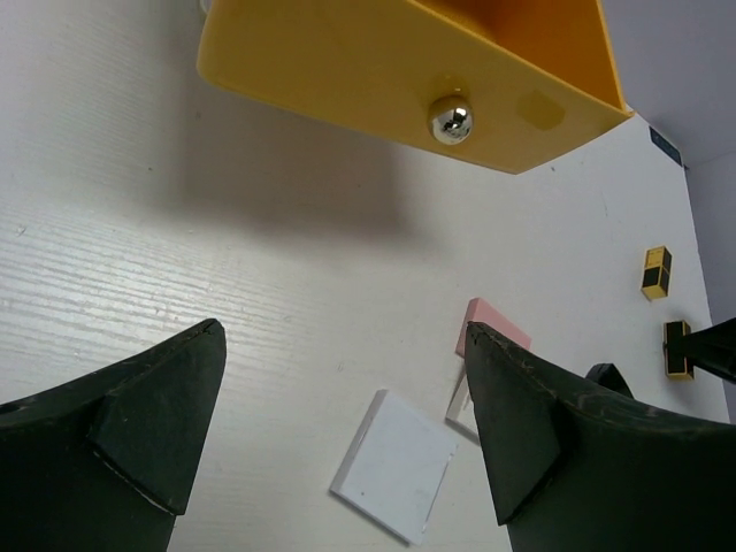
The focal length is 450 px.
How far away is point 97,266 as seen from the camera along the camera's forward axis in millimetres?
240

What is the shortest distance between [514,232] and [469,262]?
0.268ft

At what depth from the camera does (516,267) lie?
44.4 centimetres

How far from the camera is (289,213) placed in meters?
0.314

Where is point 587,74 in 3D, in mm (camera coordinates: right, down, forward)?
(137, -124, 269)

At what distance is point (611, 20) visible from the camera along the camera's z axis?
58.0 cm

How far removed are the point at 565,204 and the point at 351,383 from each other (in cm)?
36.4

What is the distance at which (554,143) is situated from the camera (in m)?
0.264

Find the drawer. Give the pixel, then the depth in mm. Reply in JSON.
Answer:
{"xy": [346, 59], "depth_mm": 185}

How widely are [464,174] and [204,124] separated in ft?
0.805

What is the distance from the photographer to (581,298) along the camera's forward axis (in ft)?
1.628

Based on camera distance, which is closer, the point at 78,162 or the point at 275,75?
the point at 275,75

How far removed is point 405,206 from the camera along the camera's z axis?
378 mm

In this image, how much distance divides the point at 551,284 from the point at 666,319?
0.840 ft

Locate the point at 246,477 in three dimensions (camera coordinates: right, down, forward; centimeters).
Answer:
(-6.4, 11.3, 25.7)

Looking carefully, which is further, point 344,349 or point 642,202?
point 642,202

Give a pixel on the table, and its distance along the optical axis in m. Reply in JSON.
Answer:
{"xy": [174, 289], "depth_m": 0.260}

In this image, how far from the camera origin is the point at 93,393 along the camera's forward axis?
85 mm

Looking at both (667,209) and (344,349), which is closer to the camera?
(344,349)
